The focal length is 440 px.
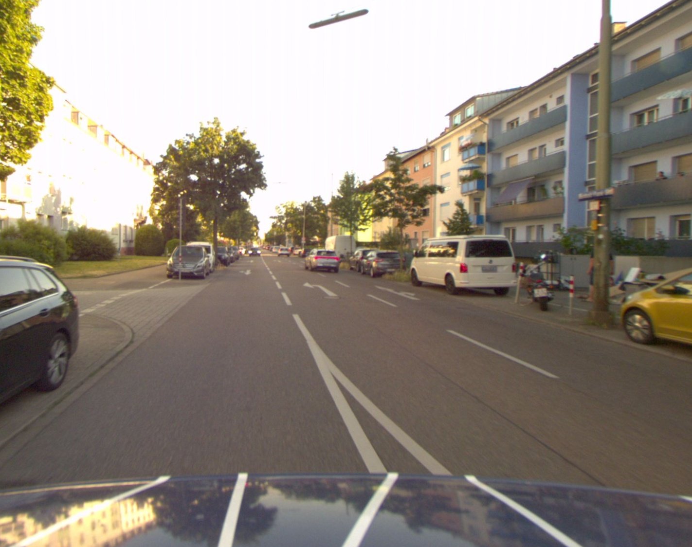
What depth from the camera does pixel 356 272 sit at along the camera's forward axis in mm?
30648

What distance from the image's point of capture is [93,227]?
34256 mm

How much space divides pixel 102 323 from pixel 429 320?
7389 millimetres

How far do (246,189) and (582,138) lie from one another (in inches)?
790

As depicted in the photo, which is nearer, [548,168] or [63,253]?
[63,253]

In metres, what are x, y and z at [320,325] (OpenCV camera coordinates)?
(-0.64, 1.07, 9.43)

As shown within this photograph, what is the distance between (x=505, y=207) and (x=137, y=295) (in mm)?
32057

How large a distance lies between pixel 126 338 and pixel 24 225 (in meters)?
17.9

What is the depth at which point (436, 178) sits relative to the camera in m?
48.7

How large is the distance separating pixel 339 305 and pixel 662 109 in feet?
70.6

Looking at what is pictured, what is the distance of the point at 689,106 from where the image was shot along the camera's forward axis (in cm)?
2472

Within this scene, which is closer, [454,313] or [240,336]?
[240,336]

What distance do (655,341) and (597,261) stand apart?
2390 millimetres

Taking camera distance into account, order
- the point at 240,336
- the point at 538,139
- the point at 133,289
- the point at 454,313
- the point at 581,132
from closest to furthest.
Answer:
the point at 240,336
the point at 454,313
the point at 133,289
the point at 581,132
the point at 538,139

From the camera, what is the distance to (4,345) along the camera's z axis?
10.7 feet

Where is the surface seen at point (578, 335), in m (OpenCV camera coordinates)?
(4.46, 1.21, 10.42)

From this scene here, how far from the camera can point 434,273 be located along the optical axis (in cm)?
1751

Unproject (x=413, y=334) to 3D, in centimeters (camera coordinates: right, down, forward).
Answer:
(116, 116, 918)

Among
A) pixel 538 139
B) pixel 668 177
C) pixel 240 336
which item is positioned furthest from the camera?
pixel 538 139

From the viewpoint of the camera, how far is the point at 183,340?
24.3 feet

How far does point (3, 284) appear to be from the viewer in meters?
3.58

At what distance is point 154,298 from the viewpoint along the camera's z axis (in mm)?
12556
